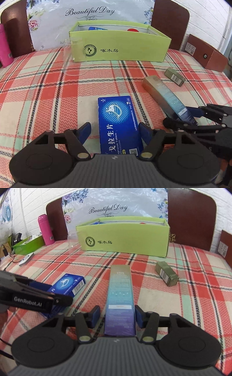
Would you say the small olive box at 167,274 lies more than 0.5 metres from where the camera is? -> No
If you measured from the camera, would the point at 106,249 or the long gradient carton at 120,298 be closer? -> I'd say the long gradient carton at 120,298.
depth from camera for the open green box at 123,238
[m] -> Maybe 0.274 metres.
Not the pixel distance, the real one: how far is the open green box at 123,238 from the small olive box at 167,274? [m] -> It comes to 0.153 metres.
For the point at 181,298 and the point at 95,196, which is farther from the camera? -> The point at 95,196, it's more distant.
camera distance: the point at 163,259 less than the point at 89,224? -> Yes
